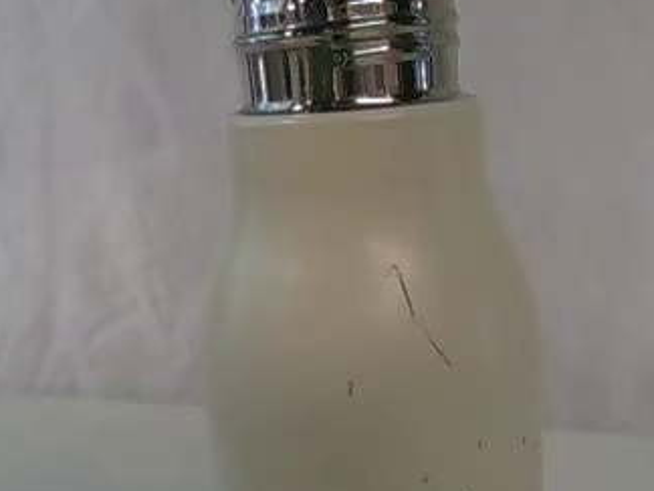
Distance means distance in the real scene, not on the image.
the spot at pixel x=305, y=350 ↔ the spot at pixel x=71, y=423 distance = 42.8 centimetres.
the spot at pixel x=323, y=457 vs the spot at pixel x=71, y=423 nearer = The spot at pixel x=323, y=457.
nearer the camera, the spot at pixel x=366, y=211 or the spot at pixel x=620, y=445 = The spot at pixel x=366, y=211.
